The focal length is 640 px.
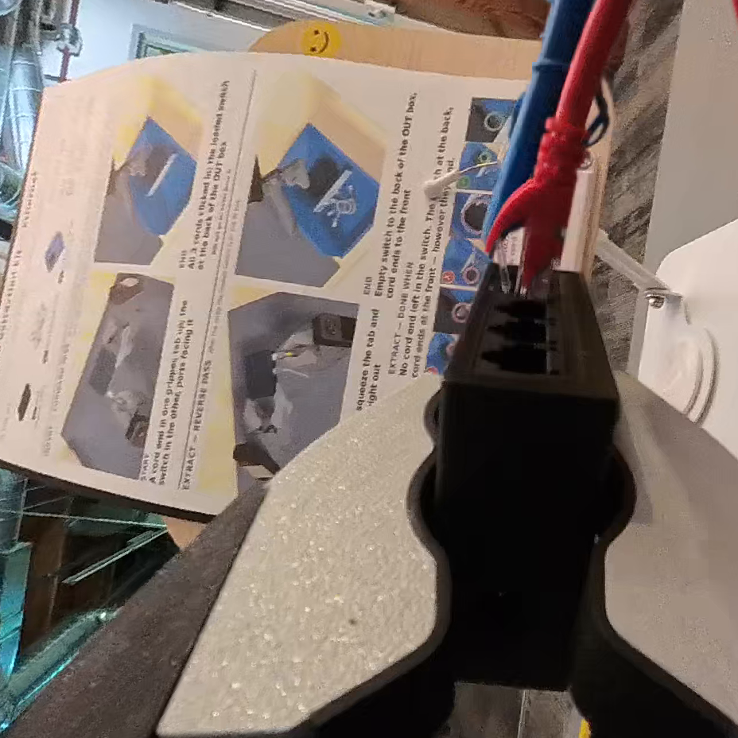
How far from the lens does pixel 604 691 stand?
64mm

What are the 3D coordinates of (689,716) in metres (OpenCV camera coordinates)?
(0.033, 0.035, 0.056)

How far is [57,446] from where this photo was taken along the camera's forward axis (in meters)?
0.48

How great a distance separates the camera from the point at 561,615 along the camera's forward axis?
9.0 cm

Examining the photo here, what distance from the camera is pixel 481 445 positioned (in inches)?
3.34

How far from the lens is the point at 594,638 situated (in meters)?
0.07

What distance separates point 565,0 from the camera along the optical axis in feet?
0.39

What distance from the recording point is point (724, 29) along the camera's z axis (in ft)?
1.58

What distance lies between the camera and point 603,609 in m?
0.07

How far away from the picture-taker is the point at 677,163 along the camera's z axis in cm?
52.8
